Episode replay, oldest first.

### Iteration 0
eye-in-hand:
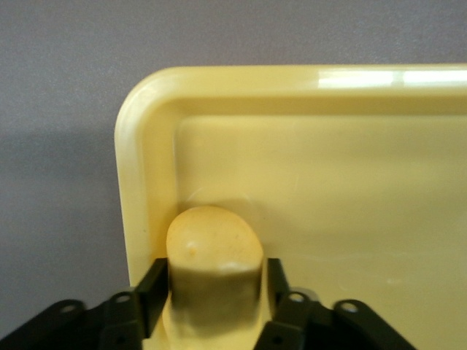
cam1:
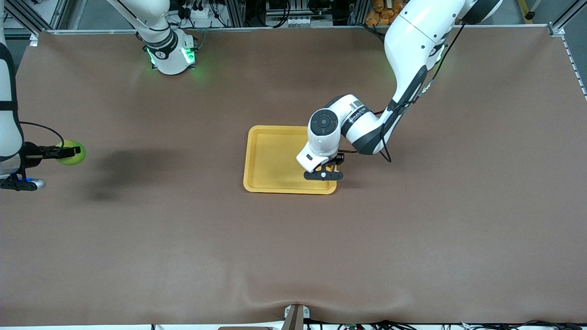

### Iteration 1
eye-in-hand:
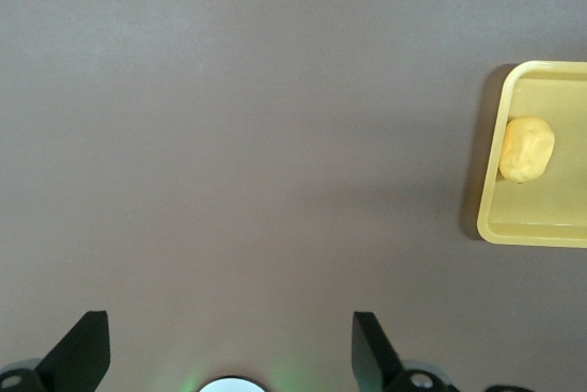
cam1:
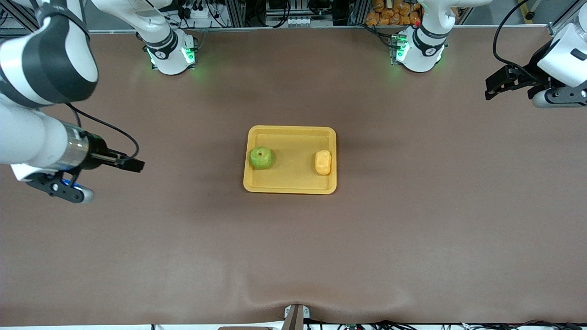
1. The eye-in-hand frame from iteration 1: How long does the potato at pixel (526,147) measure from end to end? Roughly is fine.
It's 4 inches long.
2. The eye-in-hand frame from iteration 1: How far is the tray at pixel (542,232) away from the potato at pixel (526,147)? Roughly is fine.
My estimate is 6 inches.
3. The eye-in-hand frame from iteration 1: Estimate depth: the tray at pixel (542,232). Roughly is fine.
Somewhere near 24 inches.
